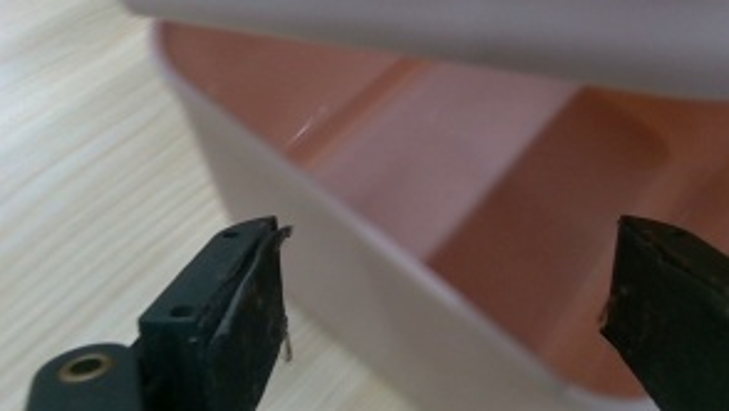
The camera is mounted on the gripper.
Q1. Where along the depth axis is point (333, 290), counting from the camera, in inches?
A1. It's 7.5 in away.

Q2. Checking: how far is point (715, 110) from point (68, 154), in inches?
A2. About 12.6 in, straight-line.

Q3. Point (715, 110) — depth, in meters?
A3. 0.259 m, roughly.

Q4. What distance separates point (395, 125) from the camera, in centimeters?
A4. It's about 28.4 cm away.

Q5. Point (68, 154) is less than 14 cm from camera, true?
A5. no

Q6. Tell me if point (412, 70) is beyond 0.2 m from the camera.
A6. yes

